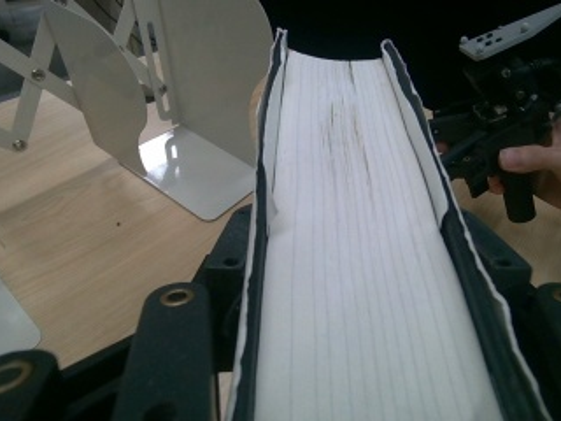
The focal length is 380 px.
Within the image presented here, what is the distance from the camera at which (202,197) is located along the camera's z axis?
14.49 inches

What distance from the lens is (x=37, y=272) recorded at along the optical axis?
30.4cm

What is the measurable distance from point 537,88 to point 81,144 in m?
0.423

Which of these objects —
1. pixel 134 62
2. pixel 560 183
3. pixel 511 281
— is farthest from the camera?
pixel 134 62

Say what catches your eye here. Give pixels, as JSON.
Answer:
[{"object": "white page block", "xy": [358, 244]}]

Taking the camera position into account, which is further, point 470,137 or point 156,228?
point 156,228

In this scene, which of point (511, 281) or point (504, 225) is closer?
point (511, 281)

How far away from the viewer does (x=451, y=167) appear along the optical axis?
27.1 centimetres

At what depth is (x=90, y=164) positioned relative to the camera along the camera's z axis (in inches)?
15.44

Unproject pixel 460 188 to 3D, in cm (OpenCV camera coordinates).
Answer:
(19.8, -2.4, 40.6)

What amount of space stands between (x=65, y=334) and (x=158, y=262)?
7.9 cm

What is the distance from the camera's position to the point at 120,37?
34.5cm

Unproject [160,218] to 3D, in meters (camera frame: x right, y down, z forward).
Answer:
(-0.107, 0.007, 0.349)

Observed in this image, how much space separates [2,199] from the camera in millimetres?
353

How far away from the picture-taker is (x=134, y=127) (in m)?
0.311

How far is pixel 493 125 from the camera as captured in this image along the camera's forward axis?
28.2 cm

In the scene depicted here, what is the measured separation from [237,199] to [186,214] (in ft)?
0.160

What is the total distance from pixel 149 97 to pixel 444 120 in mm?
336
